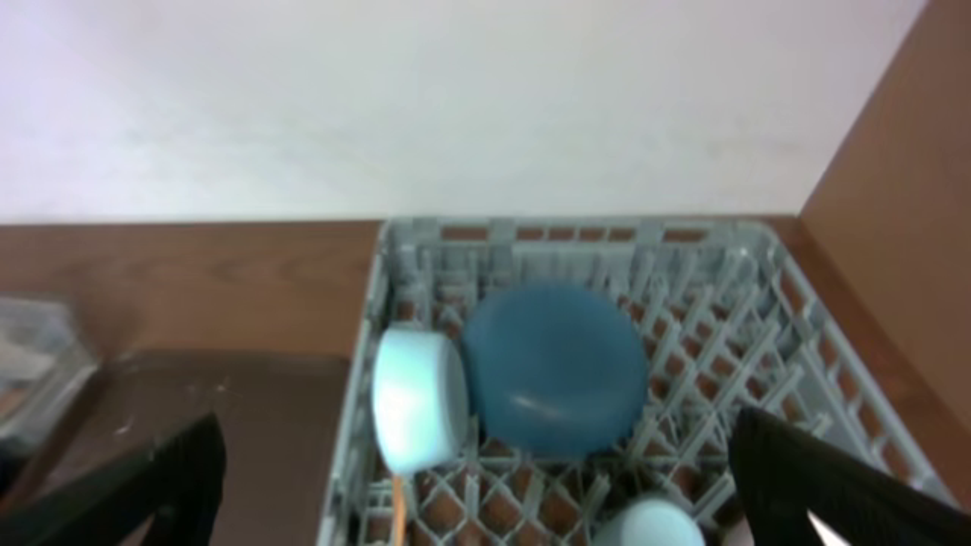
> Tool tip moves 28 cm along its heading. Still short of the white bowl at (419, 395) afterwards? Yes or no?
No.
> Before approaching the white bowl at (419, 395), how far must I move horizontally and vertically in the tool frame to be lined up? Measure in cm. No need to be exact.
Left 5 cm, then down 16 cm.
